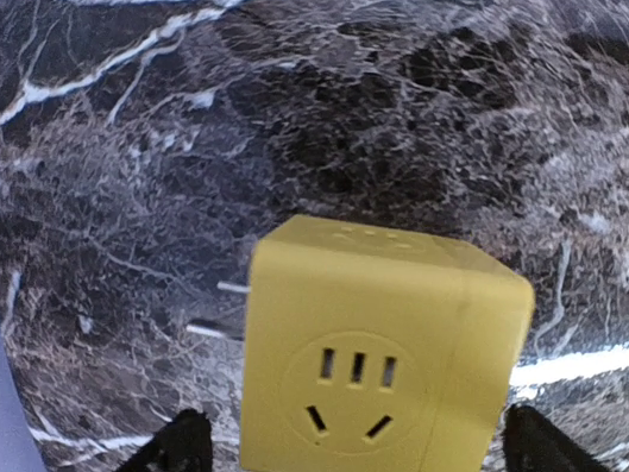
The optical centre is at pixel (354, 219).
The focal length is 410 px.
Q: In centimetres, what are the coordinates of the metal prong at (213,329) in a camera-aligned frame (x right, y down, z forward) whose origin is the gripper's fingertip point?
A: (-5.5, -1.3, 4.9)
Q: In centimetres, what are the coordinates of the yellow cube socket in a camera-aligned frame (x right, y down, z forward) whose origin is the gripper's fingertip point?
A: (0.4, -3.2, -1.4)
